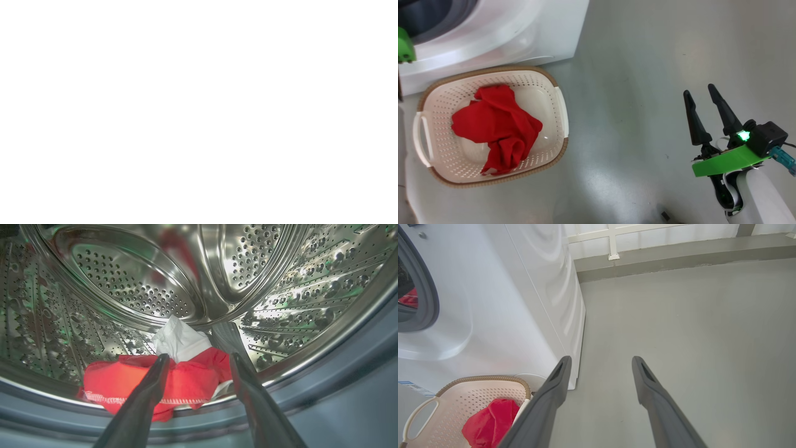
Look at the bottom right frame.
Camera-to-white rail at (613,242) range (cm)? Round it. Write numbers in words.
ninety-four centimetres
Distance of pixel (687,336) from the lens (cm)? Round it. Write numbers in words.
fifty-six centimetres
Is pixel (635,308) less than 30 centimetres away from where the picture was taken?
nope
